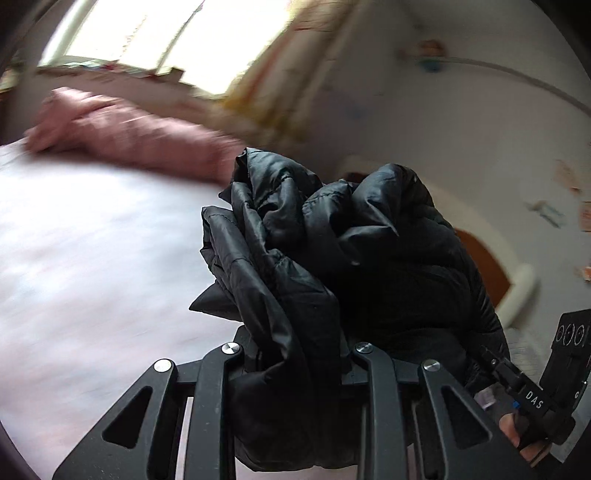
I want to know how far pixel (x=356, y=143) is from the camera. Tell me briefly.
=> Pixel (x=356, y=143) appears at a camera distance of 153 cm.
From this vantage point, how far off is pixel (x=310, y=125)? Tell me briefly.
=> The camera is separated from pixel (x=310, y=125) by 124 cm.
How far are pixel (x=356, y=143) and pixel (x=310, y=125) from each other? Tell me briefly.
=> A straight line from pixel (x=356, y=143) to pixel (x=310, y=125) would be 47 cm long.
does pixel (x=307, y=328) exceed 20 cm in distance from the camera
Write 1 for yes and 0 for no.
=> 0
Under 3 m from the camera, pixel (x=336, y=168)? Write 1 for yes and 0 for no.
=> 1
